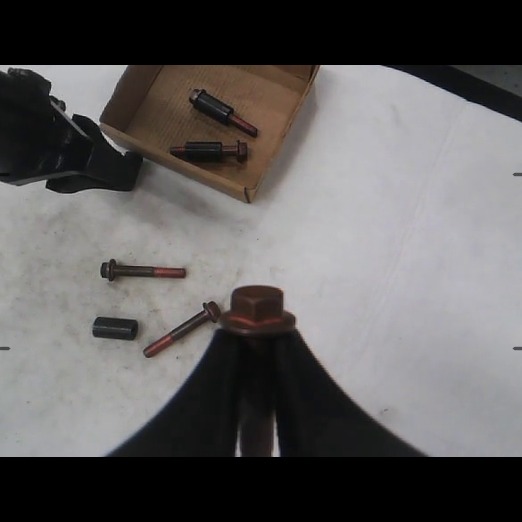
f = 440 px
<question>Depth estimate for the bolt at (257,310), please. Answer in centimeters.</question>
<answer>approximately 11cm</answer>
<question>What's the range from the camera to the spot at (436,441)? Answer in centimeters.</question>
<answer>approximately 37cm</answer>
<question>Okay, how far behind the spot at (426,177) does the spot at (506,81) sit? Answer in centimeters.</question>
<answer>approximately 78cm</answer>
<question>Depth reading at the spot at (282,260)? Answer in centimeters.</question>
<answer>approximately 41cm</answer>
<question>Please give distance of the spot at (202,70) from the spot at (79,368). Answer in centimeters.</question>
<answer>approximately 31cm</answer>
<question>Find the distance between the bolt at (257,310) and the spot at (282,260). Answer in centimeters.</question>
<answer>approximately 30cm</answer>
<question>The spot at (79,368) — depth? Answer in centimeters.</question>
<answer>approximately 39cm</answer>
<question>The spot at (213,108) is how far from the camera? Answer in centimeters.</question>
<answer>approximately 42cm</answer>
